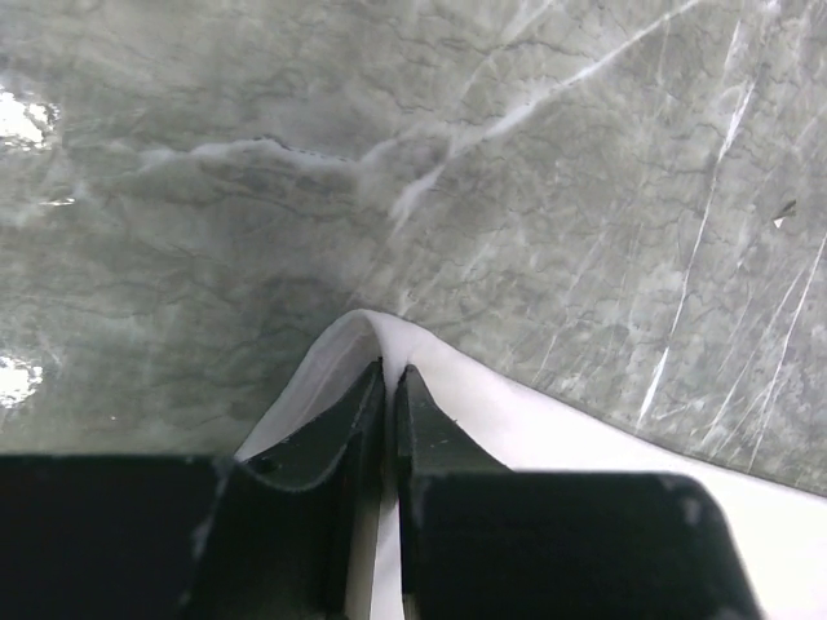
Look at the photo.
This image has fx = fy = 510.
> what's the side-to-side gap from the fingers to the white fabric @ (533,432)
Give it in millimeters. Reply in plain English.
For the white fabric @ (533,432): 52 mm to the right.
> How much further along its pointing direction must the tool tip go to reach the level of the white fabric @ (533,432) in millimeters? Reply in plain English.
Something like 6 mm.
